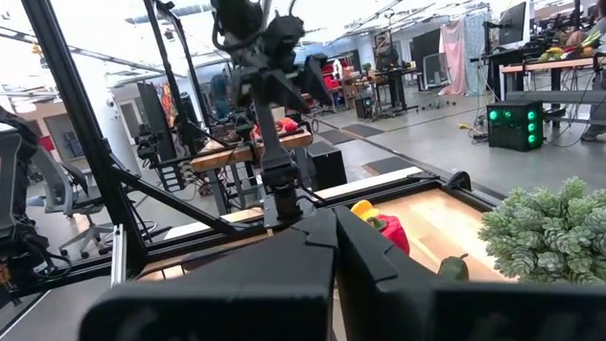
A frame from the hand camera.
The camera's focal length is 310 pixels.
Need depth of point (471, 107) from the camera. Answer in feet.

About 16 ft

